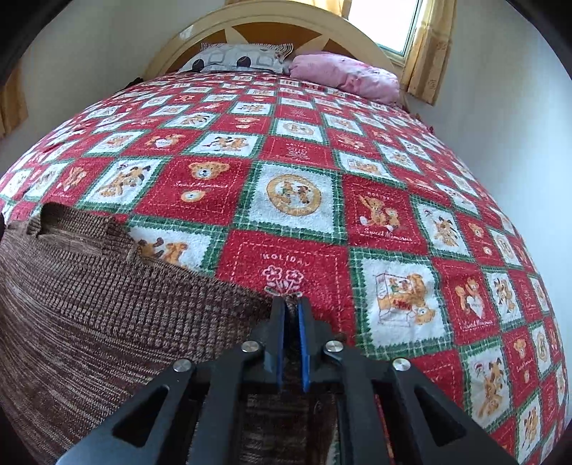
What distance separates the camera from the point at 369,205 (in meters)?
0.217

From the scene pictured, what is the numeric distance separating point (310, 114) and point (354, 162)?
20.0cm

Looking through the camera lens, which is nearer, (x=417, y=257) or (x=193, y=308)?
(x=193, y=308)

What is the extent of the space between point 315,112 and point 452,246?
14.95 inches

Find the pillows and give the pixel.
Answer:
[243, 57]

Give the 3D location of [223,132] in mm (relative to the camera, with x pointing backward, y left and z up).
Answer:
(-279, 94, 164)

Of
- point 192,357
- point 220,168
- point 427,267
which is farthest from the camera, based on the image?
point 220,168

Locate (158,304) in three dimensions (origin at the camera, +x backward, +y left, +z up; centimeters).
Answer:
(-10.3, 7.1, -3.2)

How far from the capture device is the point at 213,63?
82.1cm

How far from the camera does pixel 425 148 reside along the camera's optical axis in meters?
0.454

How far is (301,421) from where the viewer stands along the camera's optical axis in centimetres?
8.1

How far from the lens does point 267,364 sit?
0.068m

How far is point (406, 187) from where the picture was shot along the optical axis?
0.835 ft

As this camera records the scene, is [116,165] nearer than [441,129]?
Yes

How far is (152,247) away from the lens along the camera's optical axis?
0.458 feet

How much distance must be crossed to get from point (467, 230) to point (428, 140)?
0.477m

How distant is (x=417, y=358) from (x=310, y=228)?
5.15 inches

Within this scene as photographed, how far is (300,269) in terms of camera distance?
0.500ft
